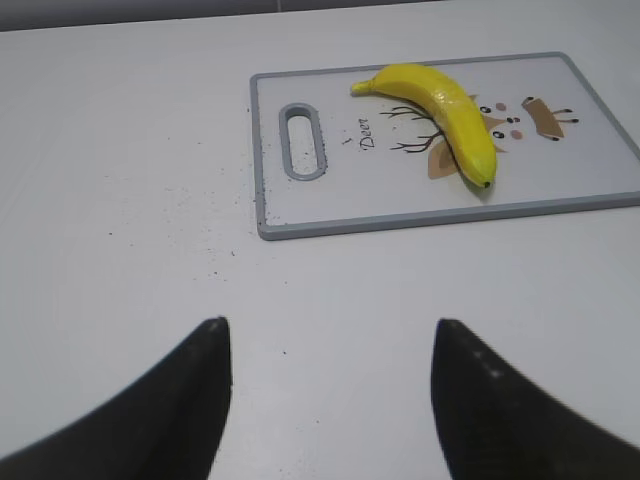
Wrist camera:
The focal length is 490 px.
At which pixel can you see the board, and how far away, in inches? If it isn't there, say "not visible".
(400, 195), 16.9 inches
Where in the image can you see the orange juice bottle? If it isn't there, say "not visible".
not visible
